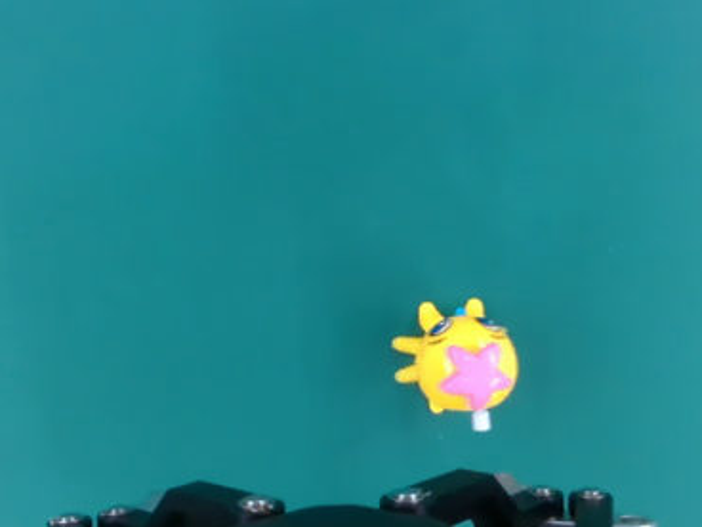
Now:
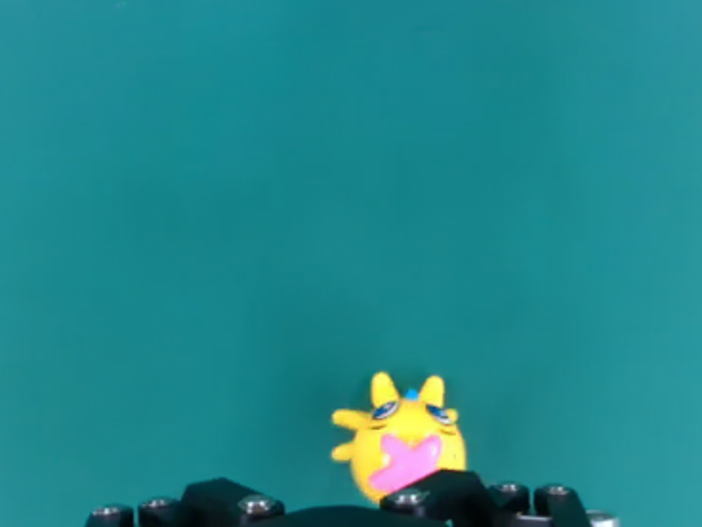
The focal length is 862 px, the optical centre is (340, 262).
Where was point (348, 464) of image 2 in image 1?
[414, 383]
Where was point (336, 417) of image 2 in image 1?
[395, 343]
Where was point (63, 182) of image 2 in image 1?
[133, 166]
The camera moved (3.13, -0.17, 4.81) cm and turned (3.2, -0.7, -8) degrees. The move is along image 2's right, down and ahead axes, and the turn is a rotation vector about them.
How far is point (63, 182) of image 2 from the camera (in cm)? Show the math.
In image 1: (133, 166)
Lens distortion: small
With the camera's turn undone = (133, 166) rotated by (-3.2, 0.7, 8) degrees = (157, 188)
Disparity in x = 157 - 63 = 94 px
Pixels from centre = 157 - 340 = -183 px
Depth = (focal length * move right - pixels from centre * move ahead) / disparity = (862 * 3.13 - (-183) * 4.81) / 94 = (2698.06 - (-880.23)) / 94 = 3578.29 / 94 = 38.1 cm
